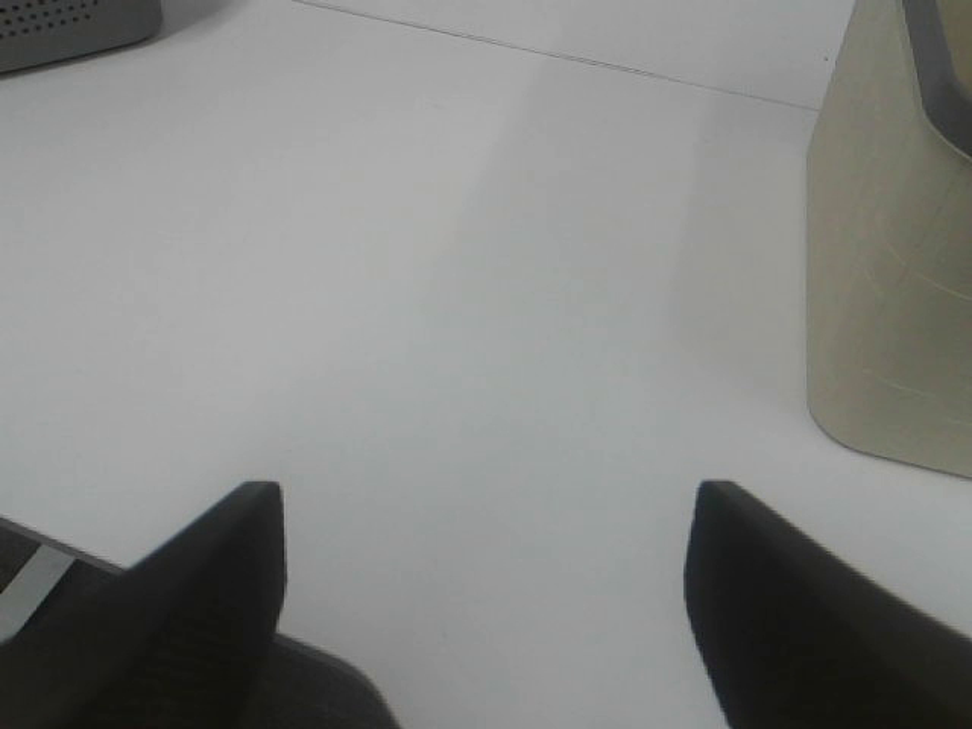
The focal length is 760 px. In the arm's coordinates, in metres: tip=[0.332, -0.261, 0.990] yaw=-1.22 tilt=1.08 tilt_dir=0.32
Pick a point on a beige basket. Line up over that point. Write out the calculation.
Beige basket: pixel (896, 274)
Spot straight below the gripper: below the image
Offset right in the image ≈ 0.198 m
Offset up in the image ≈ 0.192 m
Image right, in the arm's axes = (cos(yaw), sin(yaw)) = (cos(-1.22), sin(-1.22)) = (0.344, -0.939)
Image up, in the arm's axes = (-sin(yaw), cos(yaw)) = (0.939, 0.344)
Move = offset right × image right + offset up × image up = 0.198 × (0.344, -0.939) + 0.192 × (0.939, 0.344) = (0.248, -0.120) m
New position = tip + move = (0.332, -0.261) + (0.248, -0.120) = (0.580, -0.381) m
Distance to move = √(0.248² + (-0.120)²) = 0.276 m
Already lined up (within 0.02 m)? 0.276 ≥ 0.02, so no
